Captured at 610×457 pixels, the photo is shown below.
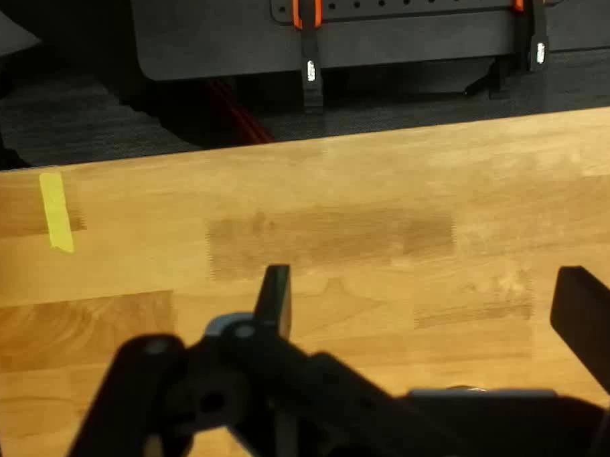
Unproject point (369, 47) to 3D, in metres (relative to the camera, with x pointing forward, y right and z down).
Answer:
(0.553, 0.074, -0.205)

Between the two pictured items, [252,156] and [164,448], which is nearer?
[164,448]

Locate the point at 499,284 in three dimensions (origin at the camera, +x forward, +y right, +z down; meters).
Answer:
(0.528, 0.213, 0.061)

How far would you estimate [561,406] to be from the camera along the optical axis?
0.091 meters

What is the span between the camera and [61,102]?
128.1cm

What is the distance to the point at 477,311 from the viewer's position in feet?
1.751

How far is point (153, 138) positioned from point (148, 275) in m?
0.800

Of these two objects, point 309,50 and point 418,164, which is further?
point 309,50

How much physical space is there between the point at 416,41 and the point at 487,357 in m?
0.364

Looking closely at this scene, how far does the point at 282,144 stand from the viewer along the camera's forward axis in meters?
0.526

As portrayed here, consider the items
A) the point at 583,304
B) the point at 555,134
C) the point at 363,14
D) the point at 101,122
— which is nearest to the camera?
the point at 583,304

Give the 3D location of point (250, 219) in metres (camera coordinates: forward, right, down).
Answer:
(0.538, -0.059, -0.009)

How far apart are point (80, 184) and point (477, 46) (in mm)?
465

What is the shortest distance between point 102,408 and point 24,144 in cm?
140.9

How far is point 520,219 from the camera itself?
1.700 feet

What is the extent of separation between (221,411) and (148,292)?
0.468m

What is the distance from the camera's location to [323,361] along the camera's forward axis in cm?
9.6

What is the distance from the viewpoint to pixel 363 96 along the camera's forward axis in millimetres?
1197

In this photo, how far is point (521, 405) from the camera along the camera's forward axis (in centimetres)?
9.2

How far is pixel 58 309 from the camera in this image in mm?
567

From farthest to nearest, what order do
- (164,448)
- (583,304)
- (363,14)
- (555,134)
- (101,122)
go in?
(101,122)
(363,14)
(555,134)
(583,304)
(164,448)

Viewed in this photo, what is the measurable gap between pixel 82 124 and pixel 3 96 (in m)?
0.210
